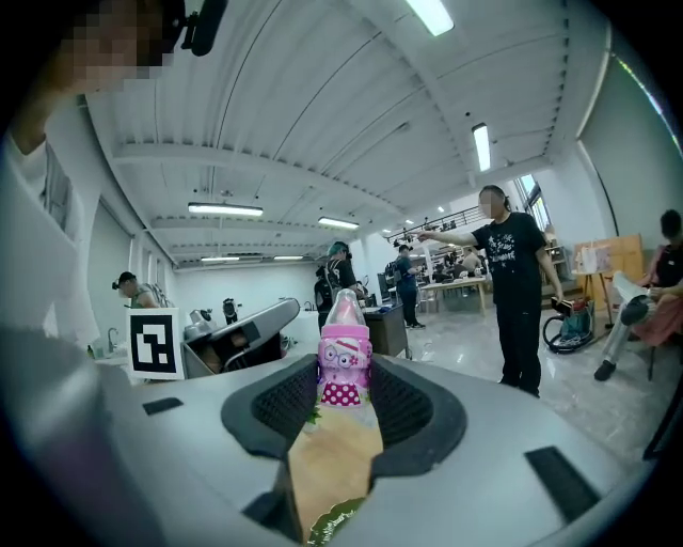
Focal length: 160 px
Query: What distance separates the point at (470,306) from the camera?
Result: 3.244m.
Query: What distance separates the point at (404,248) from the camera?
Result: 2.830m.
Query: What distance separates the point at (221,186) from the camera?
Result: 1.949m.
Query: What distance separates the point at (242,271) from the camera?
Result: 5.191m.
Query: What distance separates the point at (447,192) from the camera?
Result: 3.193m.
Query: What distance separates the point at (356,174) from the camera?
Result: 2.450m.
